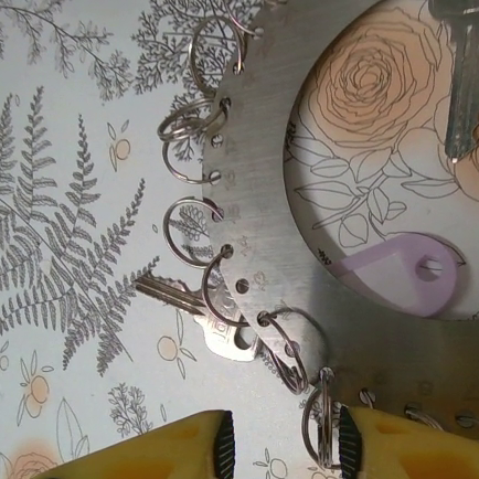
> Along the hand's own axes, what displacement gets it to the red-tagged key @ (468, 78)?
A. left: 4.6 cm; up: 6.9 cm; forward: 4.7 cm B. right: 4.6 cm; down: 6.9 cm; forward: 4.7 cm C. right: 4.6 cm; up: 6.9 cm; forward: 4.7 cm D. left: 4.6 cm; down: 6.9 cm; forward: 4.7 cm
C
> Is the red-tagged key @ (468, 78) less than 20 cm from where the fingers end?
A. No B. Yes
B
